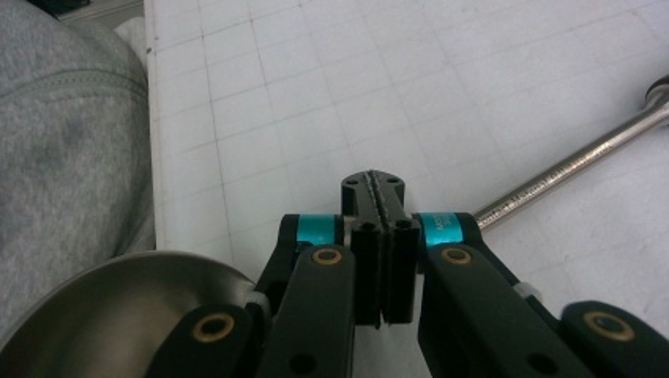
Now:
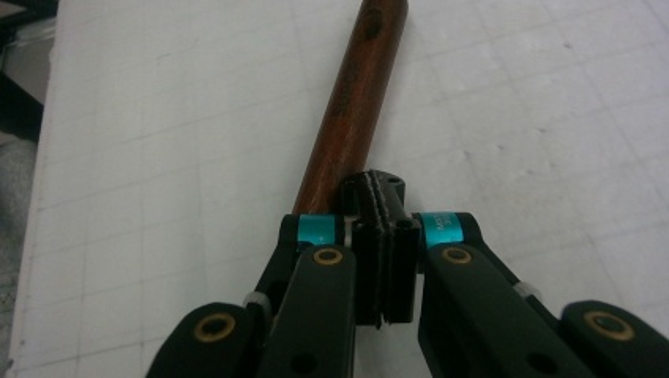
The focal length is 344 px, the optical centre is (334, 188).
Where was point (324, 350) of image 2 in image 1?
on the gripper
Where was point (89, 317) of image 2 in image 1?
[207, 16]
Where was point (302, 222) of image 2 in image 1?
on the gripper
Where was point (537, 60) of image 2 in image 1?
out of view
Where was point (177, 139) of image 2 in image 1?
out of view
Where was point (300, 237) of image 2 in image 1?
on the gripper
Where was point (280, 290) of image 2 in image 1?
on the gripper
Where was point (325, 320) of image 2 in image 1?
on the gripper
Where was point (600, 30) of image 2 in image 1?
out of view
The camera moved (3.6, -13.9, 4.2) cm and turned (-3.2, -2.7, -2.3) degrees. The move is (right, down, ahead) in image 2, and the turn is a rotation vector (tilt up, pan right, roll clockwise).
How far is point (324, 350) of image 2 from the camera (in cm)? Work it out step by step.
Same point in image 1: it moves with the camera, so can't triangulate
Estimated depth: about 4.7 cm
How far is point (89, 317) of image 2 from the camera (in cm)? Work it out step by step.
Same point in image 1: (207, 16)
Lens distortion: small
Corrected for the turn = (207, 16) rotated by (3.2, 2.7, 2.3) degrees = (229, -11)
Disparity in y = -11 - 317 = -328 px
Pixels from centre = -11 - 188 = -199 px
Depth = (focal length * move down - pixels from centre * move ahead) / disparity = (344 * (-13.9) - (-199) * 4.2) / (-328) = (-4781.6 - (-835.8)) / (-328) = -3945.8 / (-328) = 12.0 cm
